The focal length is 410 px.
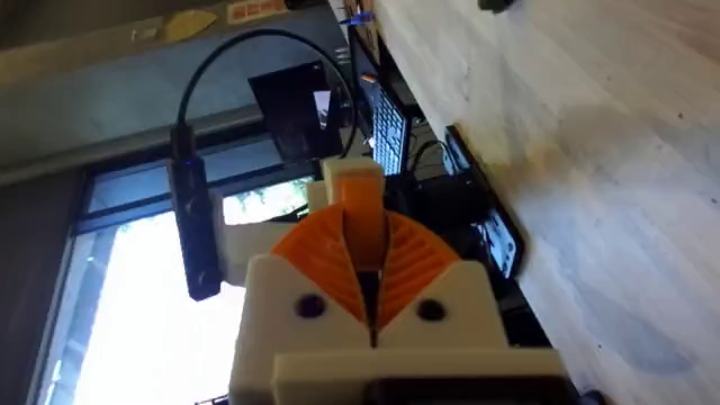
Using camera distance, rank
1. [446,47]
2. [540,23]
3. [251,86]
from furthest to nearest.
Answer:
[251,86], [446,47], [540,23]

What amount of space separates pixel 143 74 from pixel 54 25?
2.589ft

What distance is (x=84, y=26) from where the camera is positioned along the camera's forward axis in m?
3.05

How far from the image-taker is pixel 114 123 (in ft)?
10.51

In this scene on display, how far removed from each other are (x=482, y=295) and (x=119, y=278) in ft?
10.63

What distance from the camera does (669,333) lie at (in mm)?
238

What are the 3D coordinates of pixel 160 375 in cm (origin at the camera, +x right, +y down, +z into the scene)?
(-123.0, 107.5, 247.2)

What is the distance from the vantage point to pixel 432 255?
0.554 ft

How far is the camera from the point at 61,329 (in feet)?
8.58

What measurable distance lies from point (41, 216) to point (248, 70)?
1866 millimetres

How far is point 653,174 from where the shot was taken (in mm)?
220

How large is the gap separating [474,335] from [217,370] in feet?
9.00

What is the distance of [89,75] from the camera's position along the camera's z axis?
2859mm

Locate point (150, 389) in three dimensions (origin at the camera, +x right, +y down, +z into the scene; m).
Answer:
(-1.266, 1.141, 2.424)

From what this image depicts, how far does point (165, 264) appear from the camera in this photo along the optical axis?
114.74 inches

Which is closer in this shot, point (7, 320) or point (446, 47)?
point (446, 47)

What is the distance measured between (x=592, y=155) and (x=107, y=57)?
335.1 centimetres

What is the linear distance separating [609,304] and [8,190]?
4056mm

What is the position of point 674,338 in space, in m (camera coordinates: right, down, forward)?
(0.178, 0.081, 0.236)

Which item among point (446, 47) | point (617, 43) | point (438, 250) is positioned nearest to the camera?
point (438, 250)

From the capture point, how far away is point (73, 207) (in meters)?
3.07

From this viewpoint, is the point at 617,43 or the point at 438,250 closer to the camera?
the point at 438,250

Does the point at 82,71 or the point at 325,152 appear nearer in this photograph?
the point at 325,152
